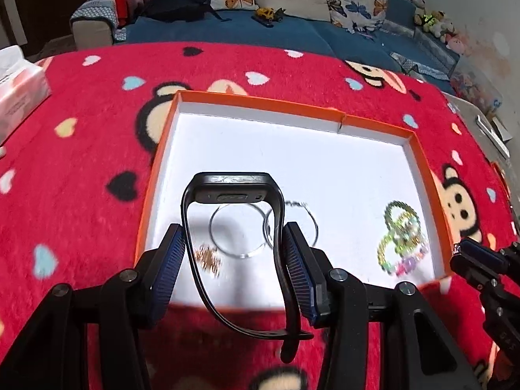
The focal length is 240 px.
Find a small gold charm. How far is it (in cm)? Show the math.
Pixel: (205, 256)
Edges: (198, 248), (219, 269)
Size in the image = √((219 - 198)² + (269 - 248)²) = 30 px
Physical size ≈ 2.3 cm
Depth = focal length · physical size / size in the image = 240 · 2.3 / 30 = 18.4 cm
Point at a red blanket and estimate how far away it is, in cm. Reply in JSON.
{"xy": [72, 174], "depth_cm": 20.3}
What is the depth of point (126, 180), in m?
0.207
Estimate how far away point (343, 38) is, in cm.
124.2
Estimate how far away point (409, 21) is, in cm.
146.7
